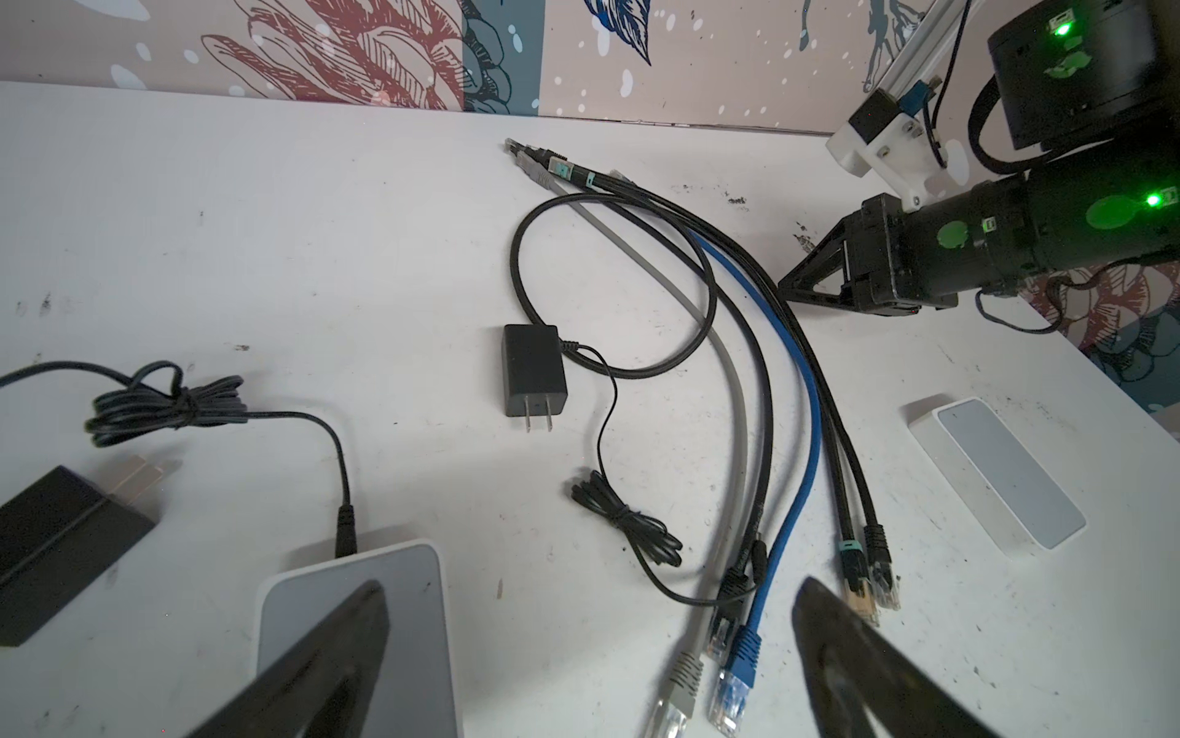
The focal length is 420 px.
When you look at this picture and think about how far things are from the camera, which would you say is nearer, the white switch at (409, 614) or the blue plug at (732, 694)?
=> The white switch.
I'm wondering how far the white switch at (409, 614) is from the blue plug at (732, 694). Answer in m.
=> About 0.152m.
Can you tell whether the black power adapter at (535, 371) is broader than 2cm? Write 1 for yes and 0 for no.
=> 1
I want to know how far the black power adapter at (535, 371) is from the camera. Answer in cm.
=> About 24.7cm.
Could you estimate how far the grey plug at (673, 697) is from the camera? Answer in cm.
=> About 18.8cm.
